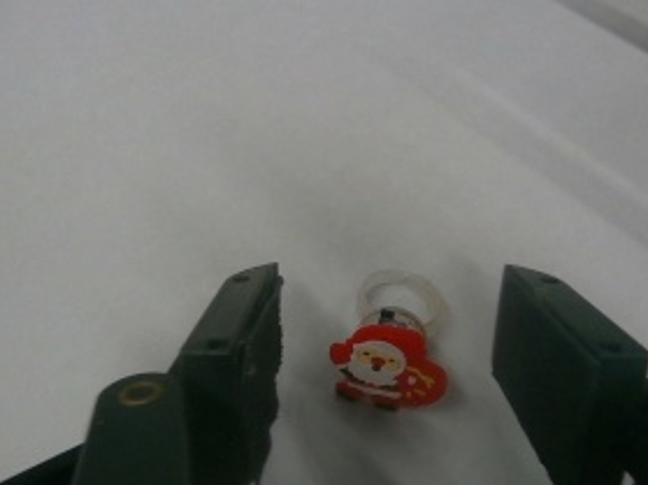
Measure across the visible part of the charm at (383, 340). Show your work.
Actual span ≈ 2.0 cm
Edges: (332, 344), (425, 338)
Apparent span = √((425 − 332)² + (344 − 338)²) = 93 px
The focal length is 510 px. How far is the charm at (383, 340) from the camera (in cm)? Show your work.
Distance = focal length × actual span ÷ apparent span = 510 × 2.0 ÷ 93 = 11.0 cm
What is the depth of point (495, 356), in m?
0.096
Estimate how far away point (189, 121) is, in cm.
15.5
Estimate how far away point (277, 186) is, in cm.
14.5
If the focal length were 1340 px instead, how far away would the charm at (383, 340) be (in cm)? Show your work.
Distance = focal length × actual span ÷ apparent span = 1340 × 2.0 ÷ 93 = 28.8 cm
